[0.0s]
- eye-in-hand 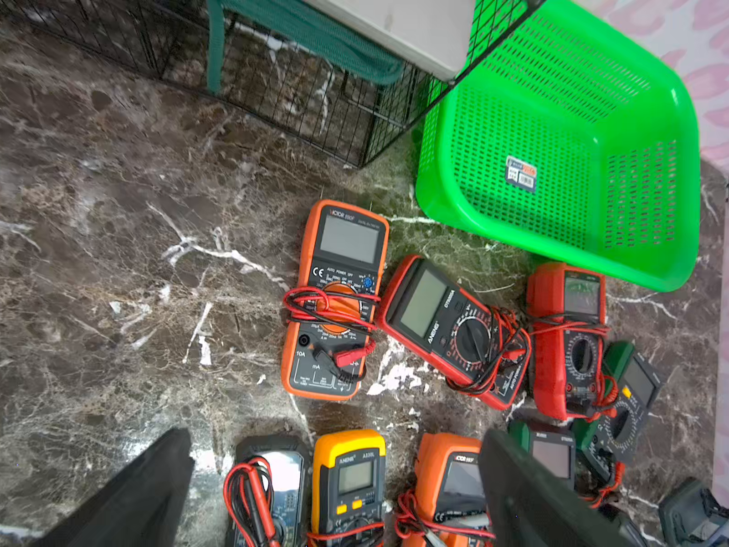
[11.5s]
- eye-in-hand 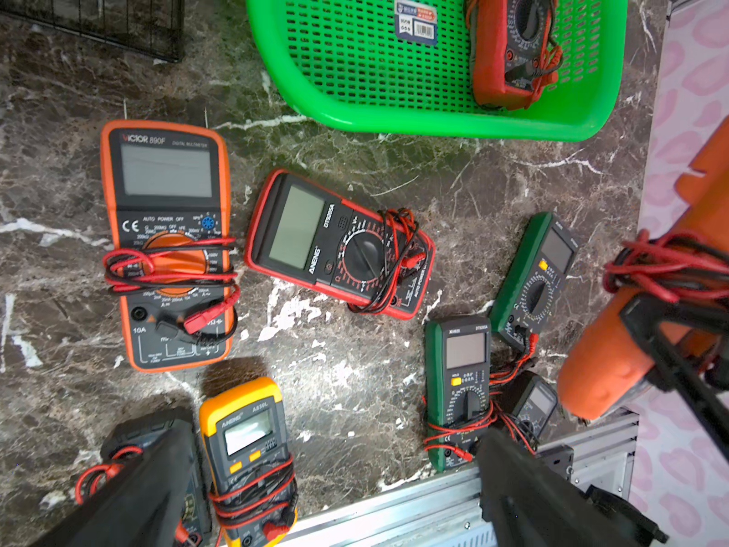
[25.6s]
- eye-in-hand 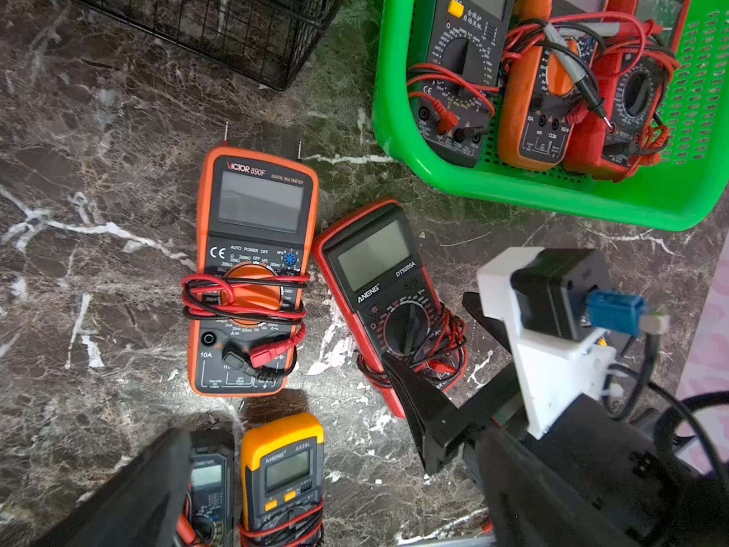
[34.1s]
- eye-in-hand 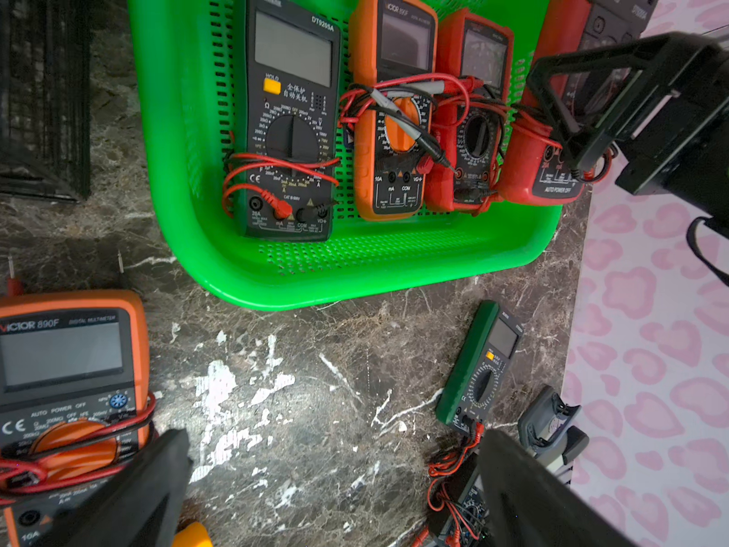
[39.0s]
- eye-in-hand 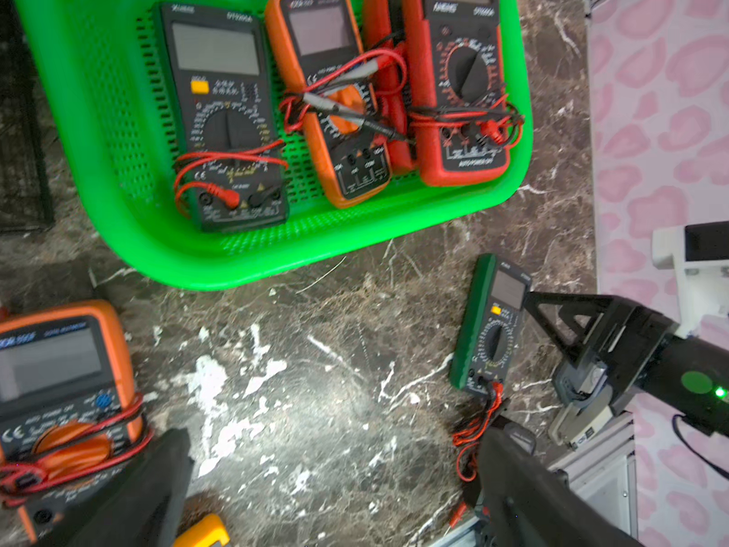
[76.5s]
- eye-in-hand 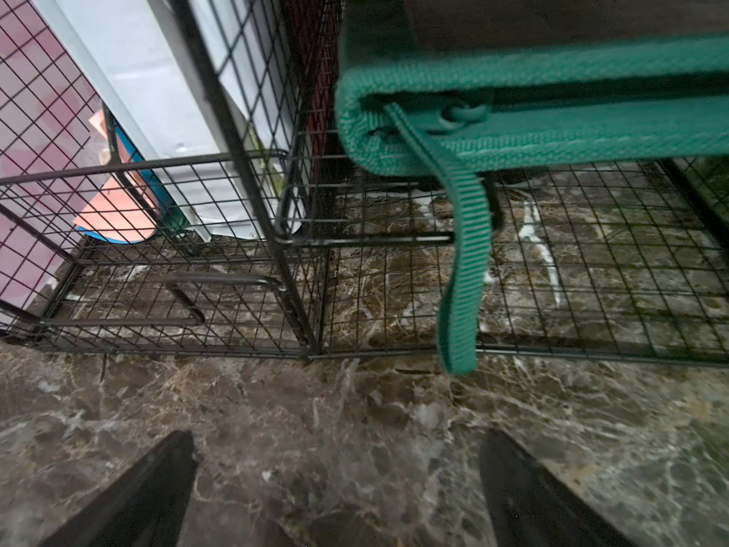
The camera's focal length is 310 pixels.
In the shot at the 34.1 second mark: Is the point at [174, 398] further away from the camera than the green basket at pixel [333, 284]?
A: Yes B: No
A
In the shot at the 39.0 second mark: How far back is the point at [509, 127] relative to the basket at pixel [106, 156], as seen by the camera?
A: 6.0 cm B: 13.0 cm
B
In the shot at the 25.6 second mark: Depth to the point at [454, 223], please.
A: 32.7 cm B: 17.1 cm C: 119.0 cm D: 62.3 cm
A
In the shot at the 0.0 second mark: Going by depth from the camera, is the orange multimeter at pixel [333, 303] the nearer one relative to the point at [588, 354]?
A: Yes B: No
A
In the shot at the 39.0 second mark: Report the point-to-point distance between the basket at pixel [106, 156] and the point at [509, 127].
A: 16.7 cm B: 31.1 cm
B
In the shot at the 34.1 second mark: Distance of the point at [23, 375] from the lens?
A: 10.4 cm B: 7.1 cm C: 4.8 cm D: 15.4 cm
D
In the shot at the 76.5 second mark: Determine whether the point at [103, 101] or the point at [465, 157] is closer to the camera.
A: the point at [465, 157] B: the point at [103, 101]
A
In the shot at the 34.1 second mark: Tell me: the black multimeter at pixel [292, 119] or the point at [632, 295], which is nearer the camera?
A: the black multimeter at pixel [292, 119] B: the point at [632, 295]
A
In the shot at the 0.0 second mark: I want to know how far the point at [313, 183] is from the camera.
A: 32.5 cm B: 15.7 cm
A
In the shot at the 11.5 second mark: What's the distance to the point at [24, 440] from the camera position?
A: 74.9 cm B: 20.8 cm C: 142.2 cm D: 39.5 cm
B
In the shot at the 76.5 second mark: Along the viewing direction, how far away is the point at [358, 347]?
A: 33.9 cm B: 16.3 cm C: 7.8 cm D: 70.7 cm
B
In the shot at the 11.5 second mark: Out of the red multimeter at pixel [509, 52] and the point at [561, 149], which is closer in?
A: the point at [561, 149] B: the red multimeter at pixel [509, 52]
B
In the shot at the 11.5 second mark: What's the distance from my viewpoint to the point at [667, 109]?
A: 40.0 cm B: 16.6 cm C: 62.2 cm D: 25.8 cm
C
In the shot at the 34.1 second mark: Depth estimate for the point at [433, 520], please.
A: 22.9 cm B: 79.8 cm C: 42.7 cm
C
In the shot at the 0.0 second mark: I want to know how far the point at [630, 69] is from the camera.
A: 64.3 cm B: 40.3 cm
B
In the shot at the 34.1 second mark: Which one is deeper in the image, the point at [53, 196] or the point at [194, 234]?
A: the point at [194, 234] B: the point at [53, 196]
B
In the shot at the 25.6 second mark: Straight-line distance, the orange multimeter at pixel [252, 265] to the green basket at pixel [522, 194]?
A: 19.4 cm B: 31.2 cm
A
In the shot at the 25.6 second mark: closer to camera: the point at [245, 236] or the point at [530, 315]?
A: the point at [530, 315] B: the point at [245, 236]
A
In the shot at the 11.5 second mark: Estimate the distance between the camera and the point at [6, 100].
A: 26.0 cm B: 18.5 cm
B
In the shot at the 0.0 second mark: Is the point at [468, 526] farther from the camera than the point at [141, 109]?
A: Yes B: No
A
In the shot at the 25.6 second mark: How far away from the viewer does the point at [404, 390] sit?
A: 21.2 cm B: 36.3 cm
A
